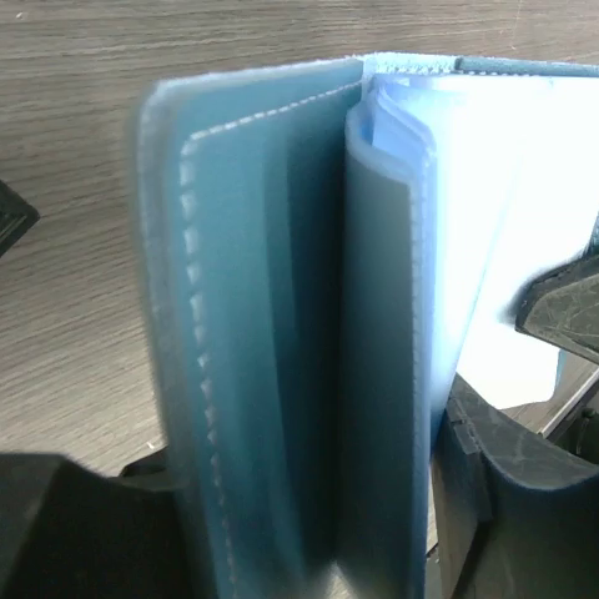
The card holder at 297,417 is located 2.4 in from the end effector's fingertips.
